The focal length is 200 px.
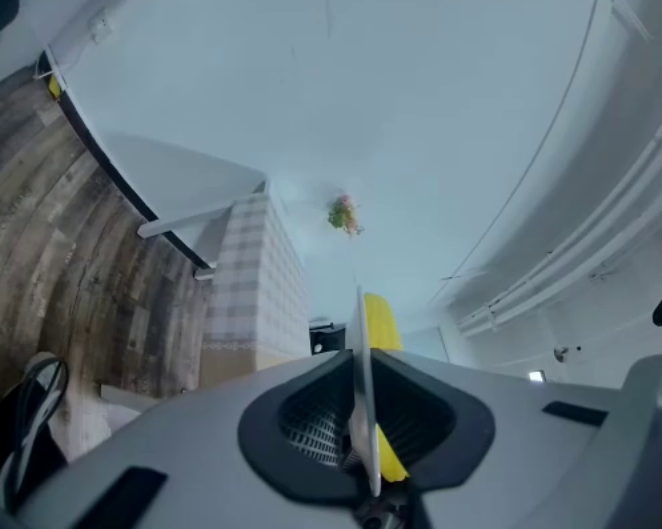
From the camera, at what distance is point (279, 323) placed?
0.66 metres

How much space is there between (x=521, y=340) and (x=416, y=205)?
9.194 feet

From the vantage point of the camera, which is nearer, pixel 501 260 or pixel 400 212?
pixel 400 212

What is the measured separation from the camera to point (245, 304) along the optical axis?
20.91 inches

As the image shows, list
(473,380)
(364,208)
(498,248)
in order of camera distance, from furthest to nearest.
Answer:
(498,248)
(364,208)
(473,380)

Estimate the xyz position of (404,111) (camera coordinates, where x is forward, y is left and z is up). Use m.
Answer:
(0.563, -0.244, 0.538)

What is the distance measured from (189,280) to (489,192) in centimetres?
191.7

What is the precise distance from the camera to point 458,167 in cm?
76.9

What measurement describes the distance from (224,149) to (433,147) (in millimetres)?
821

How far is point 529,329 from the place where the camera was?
1.86 m

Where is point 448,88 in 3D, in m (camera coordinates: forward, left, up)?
(0.477, -0.388, 0.610)

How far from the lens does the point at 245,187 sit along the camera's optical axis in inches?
31.38

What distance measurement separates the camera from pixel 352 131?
2.076 ft

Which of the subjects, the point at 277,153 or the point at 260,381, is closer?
the point at 260,381

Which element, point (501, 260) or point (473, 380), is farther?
point (501, 260)

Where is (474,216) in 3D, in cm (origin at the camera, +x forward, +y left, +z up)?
(107.6, -92.0, 30.7)

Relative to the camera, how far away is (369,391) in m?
0.10

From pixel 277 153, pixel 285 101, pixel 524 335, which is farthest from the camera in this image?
pixel 524 335

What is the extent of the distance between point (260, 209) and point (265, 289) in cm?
28.8

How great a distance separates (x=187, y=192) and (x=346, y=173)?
704 mm

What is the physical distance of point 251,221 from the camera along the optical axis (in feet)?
2.17

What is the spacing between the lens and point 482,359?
2526 mm

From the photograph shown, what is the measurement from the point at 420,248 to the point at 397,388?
1396 millimetres
